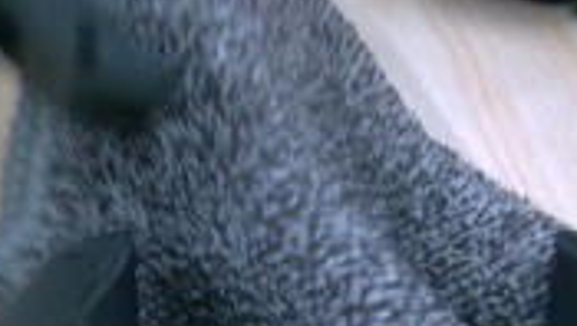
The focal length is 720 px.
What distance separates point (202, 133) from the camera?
98mm

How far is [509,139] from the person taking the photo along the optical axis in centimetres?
15.2

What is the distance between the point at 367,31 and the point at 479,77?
0.03 meters

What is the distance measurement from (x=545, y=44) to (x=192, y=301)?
111 mm

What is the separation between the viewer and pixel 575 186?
14.4 centimetres

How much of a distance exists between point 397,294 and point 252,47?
0.136ft

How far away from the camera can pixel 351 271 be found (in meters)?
0.09

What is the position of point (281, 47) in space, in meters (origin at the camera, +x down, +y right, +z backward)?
(-0.017, -0.001, -0.107)

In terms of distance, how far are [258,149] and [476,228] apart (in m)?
0.03

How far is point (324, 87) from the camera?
0.11 meters

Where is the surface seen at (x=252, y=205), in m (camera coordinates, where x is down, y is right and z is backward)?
(0.006, -0.005, -0.094)

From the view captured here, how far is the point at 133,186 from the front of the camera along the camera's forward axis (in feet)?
0.33

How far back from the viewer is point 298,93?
0.10 meters

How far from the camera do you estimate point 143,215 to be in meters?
0.10

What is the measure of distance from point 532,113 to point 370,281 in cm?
8.5

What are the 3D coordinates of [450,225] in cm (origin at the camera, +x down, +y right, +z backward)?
(0.9, 2.3, -10.4)

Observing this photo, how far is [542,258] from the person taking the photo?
0.10m
